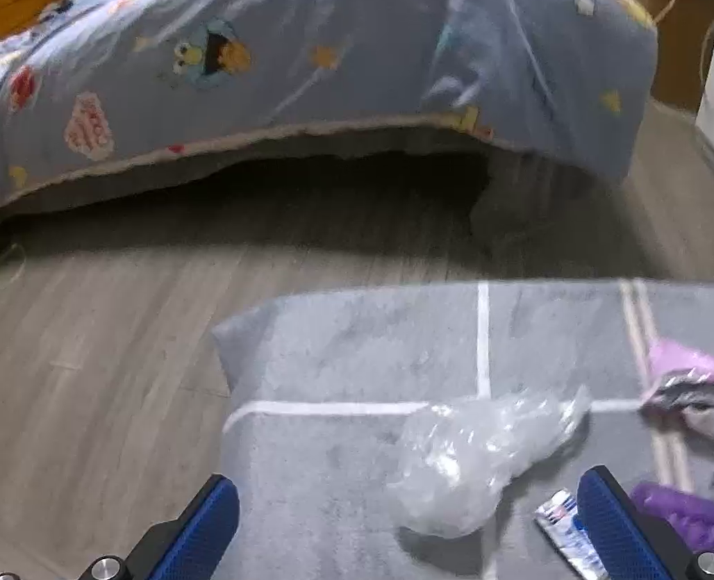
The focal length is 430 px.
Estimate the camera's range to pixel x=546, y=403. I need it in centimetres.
20.8 centimetres.

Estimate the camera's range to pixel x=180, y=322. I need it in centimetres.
65.9 centimetres.

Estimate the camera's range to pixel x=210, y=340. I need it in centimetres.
62.0 centimetres.

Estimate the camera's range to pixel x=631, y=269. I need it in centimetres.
60.3 centimetres.

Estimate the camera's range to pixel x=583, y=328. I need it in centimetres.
27.1 centimetres.

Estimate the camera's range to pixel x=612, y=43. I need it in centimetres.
40.7 centimetres.

